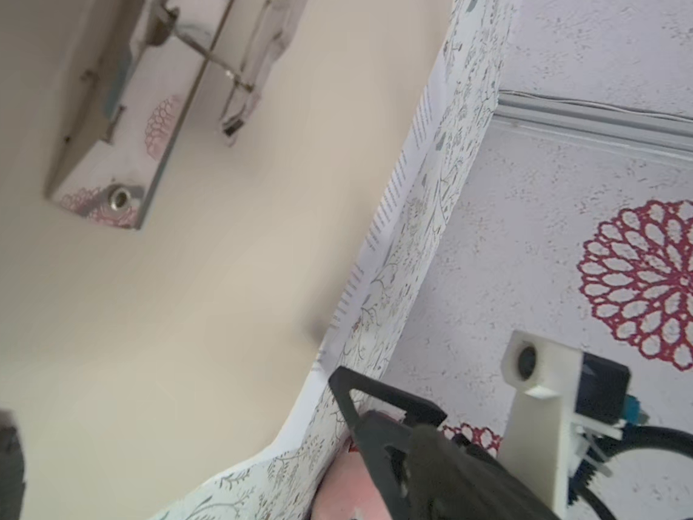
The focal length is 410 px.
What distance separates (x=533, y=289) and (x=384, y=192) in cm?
47.6

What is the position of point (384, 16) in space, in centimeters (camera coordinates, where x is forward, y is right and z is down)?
(18.3, 1.5, -10.0)

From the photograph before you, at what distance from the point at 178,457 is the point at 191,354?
0.171 ft

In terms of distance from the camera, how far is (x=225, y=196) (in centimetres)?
12.0

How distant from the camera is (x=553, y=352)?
0.270 m

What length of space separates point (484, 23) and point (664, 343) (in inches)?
18.58

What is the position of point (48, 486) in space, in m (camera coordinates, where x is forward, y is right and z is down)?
(0.099, -0.080, 0.060)

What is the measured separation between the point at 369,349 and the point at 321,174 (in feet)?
1.093

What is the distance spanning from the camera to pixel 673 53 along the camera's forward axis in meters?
0.592

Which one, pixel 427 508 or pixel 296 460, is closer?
pixel 427 508

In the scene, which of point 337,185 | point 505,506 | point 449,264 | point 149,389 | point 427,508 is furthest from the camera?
point 449,264

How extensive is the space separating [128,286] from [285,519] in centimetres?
38.1

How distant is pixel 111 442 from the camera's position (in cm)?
11.7

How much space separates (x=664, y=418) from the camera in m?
0.660

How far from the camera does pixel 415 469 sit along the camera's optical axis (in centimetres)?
10.1

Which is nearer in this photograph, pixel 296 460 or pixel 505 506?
pixel 505 506

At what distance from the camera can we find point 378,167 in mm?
269

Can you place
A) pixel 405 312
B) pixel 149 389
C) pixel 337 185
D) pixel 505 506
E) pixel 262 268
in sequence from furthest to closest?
pixel 405 312, pixel 337 185, pixel 262 268, pixel 149 389, pixel 505 506

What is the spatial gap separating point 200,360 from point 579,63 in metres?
0.674

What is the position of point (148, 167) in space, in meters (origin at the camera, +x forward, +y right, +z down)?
(0.086, -0.046, -0.020)

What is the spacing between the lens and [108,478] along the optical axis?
0.123m

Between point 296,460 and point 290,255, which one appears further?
point 296,460

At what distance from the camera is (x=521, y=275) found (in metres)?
0.719
